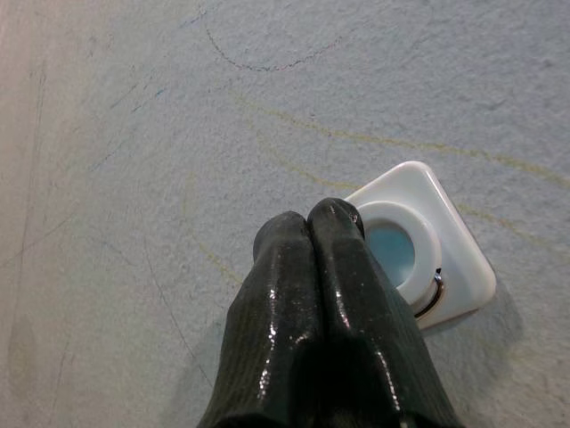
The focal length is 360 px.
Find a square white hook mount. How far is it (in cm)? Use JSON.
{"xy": [451, 234], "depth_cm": 8.8}
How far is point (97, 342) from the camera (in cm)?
18.4
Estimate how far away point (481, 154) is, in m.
0.090
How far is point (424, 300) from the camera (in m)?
0.088
